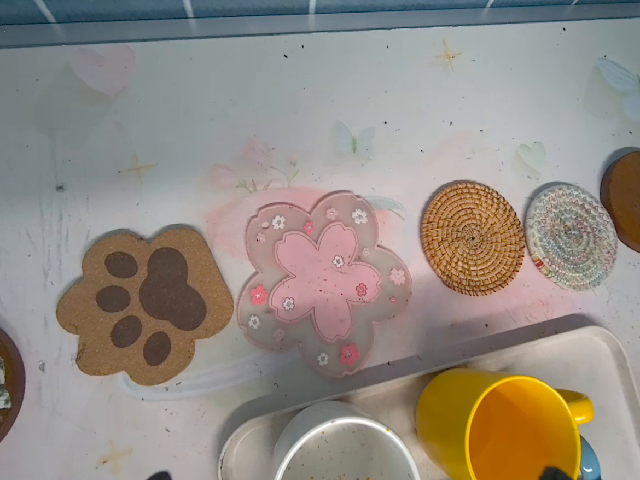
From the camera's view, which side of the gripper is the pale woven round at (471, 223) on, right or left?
right
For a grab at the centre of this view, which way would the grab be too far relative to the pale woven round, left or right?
left
